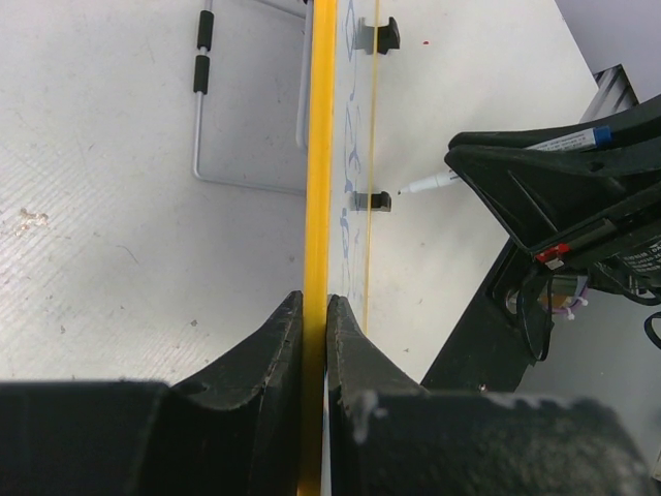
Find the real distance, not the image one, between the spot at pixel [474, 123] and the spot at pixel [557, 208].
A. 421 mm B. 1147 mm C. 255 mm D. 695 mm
C.
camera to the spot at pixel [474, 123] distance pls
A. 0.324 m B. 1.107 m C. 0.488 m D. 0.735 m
C.
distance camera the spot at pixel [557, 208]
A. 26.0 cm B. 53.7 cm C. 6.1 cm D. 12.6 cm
A.
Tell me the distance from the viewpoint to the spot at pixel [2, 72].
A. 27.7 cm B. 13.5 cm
A.
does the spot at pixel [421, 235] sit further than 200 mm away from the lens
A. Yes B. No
A.
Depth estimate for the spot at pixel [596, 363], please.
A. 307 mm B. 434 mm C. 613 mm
C.
